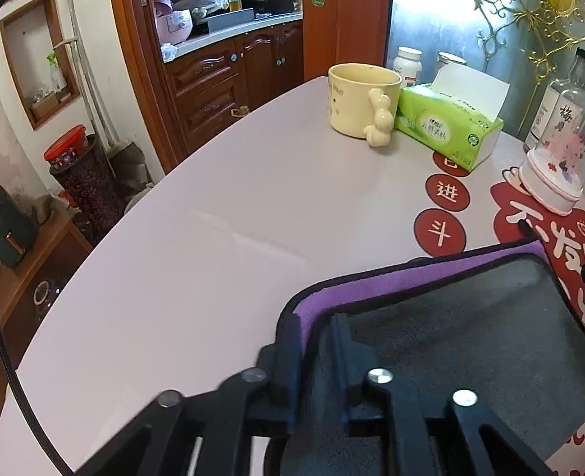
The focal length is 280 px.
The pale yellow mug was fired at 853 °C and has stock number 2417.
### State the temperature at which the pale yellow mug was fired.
The pale yellow mug was fired at 853 °C.

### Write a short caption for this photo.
Gripper over a cluttered tabletop

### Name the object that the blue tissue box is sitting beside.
The tissue box is green, beside a mug

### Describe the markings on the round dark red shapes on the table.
White or pale characters

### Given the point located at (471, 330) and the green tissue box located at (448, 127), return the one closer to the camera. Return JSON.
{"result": "point located at (471, 330)"}

